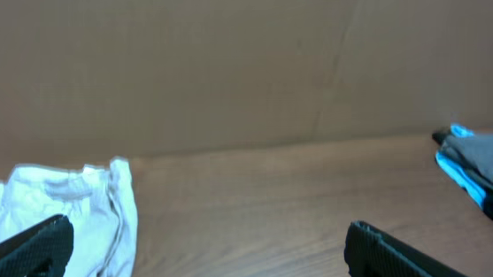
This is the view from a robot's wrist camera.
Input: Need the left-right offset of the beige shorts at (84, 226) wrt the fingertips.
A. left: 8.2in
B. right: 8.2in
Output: A.
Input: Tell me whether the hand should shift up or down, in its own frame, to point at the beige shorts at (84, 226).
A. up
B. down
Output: B.
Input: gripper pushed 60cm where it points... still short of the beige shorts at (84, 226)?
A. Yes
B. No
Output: B.
